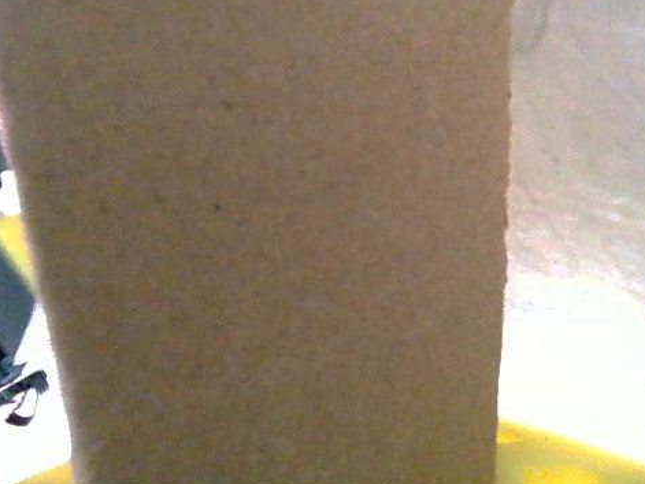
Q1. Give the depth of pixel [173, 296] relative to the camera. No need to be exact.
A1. 5 cm.

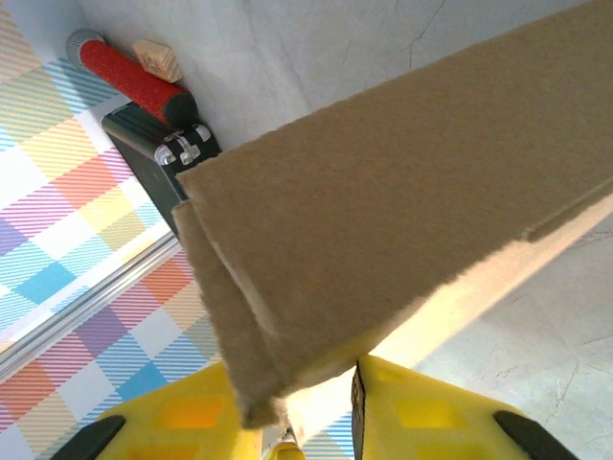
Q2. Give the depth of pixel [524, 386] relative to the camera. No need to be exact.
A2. 27 cm.

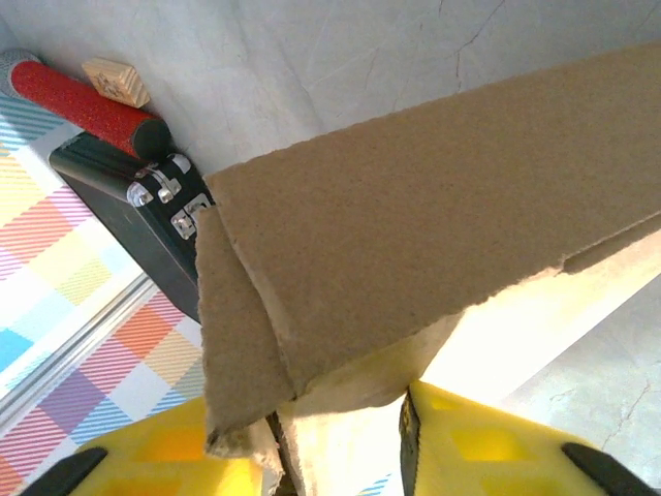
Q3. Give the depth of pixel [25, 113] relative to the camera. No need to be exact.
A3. 49 cm.

